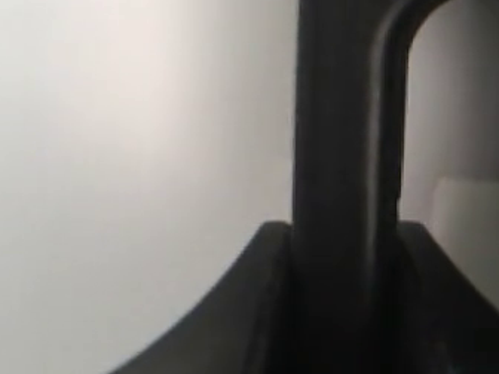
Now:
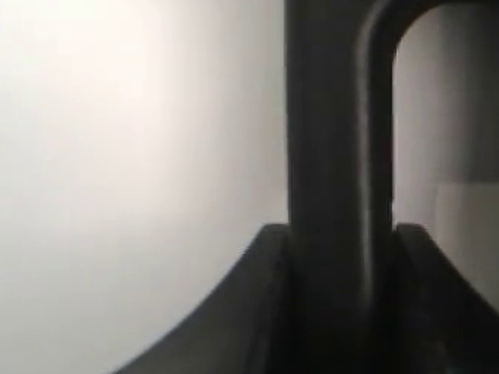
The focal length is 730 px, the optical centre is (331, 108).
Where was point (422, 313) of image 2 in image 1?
on the gripper
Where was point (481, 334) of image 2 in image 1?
on the gripper
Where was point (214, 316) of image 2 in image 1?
on the gripper
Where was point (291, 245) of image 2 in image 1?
on the gripper
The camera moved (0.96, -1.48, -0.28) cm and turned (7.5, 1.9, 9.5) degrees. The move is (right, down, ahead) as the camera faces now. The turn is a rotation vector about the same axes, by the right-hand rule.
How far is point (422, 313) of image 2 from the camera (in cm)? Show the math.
In image 1: it moves with the camera, so can't triangulate
Depth by eye ≈ 8.6 cm
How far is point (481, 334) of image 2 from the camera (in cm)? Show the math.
In image 1: it moves with the camera, so can't triangulate
Depth by eye ≈ 8.1 cm
